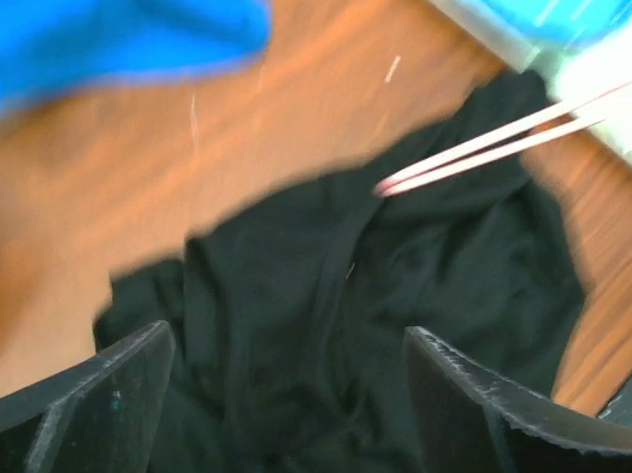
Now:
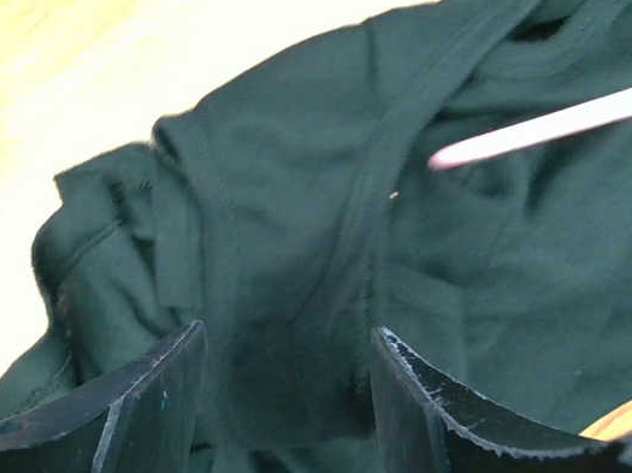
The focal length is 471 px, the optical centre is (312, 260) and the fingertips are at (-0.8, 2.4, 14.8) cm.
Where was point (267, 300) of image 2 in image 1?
[268, 350]
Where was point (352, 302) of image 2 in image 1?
[329, 342]
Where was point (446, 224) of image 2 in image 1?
[384, 289]
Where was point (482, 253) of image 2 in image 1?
[412, 305]
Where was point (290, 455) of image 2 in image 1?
[295, 464]
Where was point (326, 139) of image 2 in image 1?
[304, 239]
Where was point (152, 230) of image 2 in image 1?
[182, 310]
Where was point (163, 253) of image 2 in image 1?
[190, 323]
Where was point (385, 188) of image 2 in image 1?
[344, 265]
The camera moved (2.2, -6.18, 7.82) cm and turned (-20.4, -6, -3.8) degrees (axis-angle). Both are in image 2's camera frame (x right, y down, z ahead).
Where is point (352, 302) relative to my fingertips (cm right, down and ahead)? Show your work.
Same point in image 1: (329, 342)
Lens distortion: small
Corrected for the turn = (329, 342) rotated by (20.4, 6, 3.8) degrees = (379, 175)
Parallax in y = 175 - 302 = -127 px
Pixels from centre = 175 - 260 = -85 px
Depth = (focal length * move down - pixels from centre * move ahead) / parallax = (471 * (-6.18) - (-85) * 7.82) / (-127) = (-2910.78 - (-664.7)) / (-127) = -2246.08 / (-127) = 17.7 cm
Right of the camera = (x - centre x) * depth / focal length = (352 - 312) * 17.7 / 471 = 1.5 cm
Down from the camera = (y - centre y) * depth / focal length = (302 - 260) * 17.7 / 471 = 1.6 cm
Offset = (right, down, depth) - fingertips = (1.5, 1.6, 17.7) - (-0.8, 2.4, 14.8) = (2.3, -0.8, 2.9) cm
Between the fingers? no
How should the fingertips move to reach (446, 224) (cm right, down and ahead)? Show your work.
Same point in image 1: (384, 289)
Lens distortion: small
Corrected for the turn = (384, 289) rotated by (20.4, 6, 3.8) degrees = (444, 123)
Parallax in y = 123 - 224 = -101 px
Pixels from centre = 123 - 260 = -137 px
Depth = (focal length * move down - pixels from centre * move ahead) / parallax = (471 * (-6.18) - (-137) * 7.82) / (-101) = (-2910.78 - (-1071.34)) / (-101) = -1839.44 / (-101) = 18.2 cm
Right of the camera = (x - centre x) * depth / focal length = (446 - 312) * 18.2 / 471 = 5.2 cm
Down from the camera = (y - centre y) * depth / focal length = (224 - 260) * 18.2 / 471 = -1.4 cm
Offset = (right, down, depth) - fingertips = (5.2, -1.4, 18.2) - (-0.8, 2.4, 14.8) = (6.0, -3.8, 3.4) cm
Between the fingers? no
